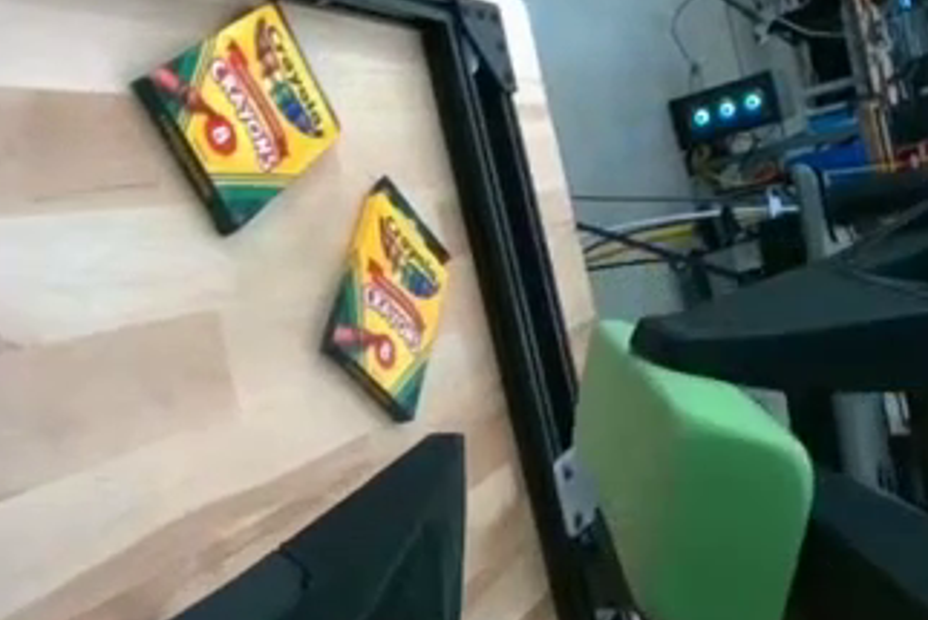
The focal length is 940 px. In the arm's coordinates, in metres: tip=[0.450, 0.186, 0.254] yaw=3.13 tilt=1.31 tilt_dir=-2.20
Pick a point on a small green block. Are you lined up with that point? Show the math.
Small green block: at (696, 506)
Where the gripper would land if lowered vertically: (602, 471)
Error right in the image ≈ -0.018 m (measured in the arm's xy plane; from this camera angle, the point appears right of the landing spot)
Error up in the image ≈ -0.013 m
Image right, in the arm's axes = (cos(yaw), sin(yaw)) = (cos(3.13), sin(3.13)) = (-1.000, 0.012)
Image up, in the arm's axes = (-sin(yaw), cos(yaw)) = (-0.012, -1.000)
Move = error right · image right + error up · image up = -0.018 · (-1.000, 0.012) + (-0.013) · (-0.012, -1.000) = (0.018, 0.013) m
Target = tip + move = (0.450, 0.186) + (0.018, 0.013) = (0.468, 0.199) m
Distance to move = √(0.018² + 0.013²) = 0.022 m
Lined up (within 0.02 m)? 0.022 ≥ 0.02, so no
